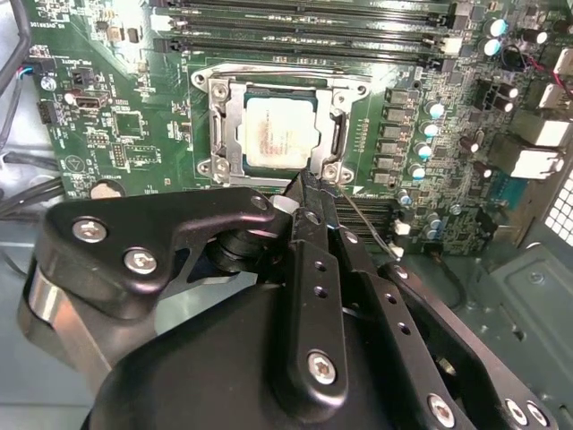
real distance the point at [93, 238] to the point at [236, 160] (m) = 0.158
real distance the point at [48, 245] to the point at [169, 64] (m) = 0.162
the point at [285, 227] depth estimate (m) = 0.116
